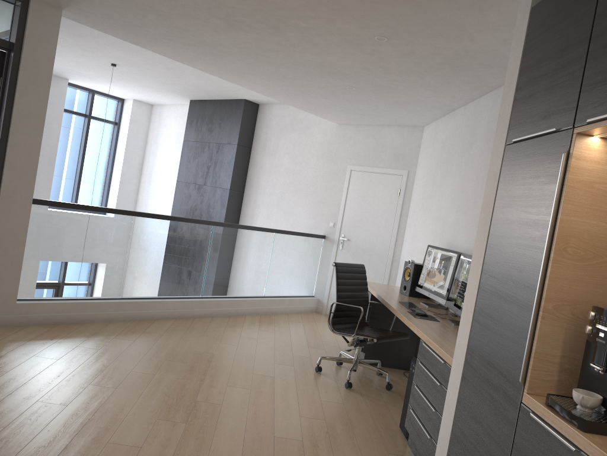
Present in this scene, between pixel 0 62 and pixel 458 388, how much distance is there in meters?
4.24

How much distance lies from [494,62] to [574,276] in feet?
7.52

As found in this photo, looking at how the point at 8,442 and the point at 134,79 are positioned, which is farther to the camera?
the point at 134,79

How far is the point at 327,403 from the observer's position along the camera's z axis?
397 centimetres

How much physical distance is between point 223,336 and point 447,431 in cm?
304

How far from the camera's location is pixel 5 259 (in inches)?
172

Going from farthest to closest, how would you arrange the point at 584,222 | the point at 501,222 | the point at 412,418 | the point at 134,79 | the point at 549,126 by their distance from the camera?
the point at 134,79 → the point at 412,418 → the point at 501,222 → the point at 549,126 → the point at 584,222

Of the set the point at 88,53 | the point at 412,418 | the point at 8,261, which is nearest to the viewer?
the point at 412,418

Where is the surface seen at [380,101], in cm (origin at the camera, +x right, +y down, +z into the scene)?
(83, -136, 566)

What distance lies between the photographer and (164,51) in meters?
5.17

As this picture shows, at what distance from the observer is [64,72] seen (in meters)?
8.90

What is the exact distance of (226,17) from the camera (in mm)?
3875

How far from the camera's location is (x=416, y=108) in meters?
5.73

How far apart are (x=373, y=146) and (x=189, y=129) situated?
12.5 ft

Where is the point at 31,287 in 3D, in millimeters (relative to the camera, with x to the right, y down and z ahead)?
(-2403, 527, 4647)

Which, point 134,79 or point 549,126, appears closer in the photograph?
point 549,126

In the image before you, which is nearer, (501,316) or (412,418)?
(501,316)

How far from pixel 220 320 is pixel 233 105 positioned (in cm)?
407

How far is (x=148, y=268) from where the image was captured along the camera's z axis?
549 centimetres

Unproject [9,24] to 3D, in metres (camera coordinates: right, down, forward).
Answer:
(-2.38, -1.65, 4.26)

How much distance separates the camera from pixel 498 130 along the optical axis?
2751 millimetres

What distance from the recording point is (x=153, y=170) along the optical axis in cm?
1063

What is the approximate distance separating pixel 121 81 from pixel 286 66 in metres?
4.97
